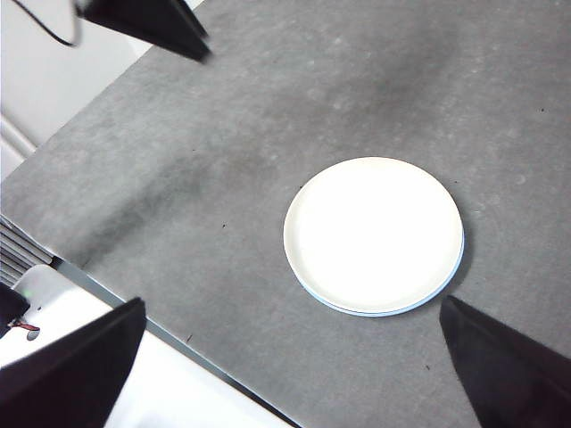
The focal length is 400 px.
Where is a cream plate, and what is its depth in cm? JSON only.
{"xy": [373, 235], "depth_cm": 48.8}
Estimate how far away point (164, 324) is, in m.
0.495
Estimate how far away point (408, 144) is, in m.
0.563
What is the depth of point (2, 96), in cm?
120.8
